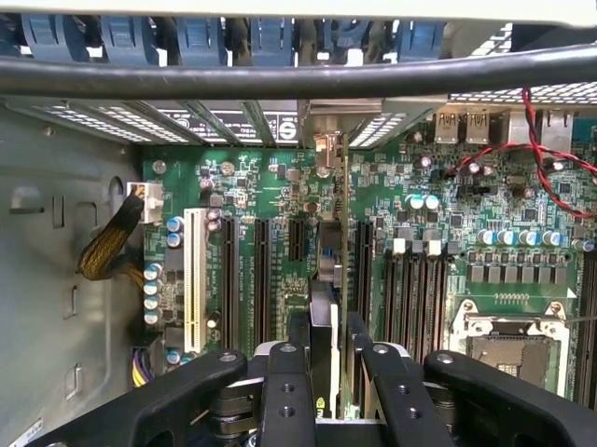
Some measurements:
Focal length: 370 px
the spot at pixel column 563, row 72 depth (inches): 3.0
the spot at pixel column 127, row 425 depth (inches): 2.9
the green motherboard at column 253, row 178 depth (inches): 8.9
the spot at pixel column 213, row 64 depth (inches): 4.1
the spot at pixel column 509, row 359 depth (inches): 9.0
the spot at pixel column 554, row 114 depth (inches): 7.4
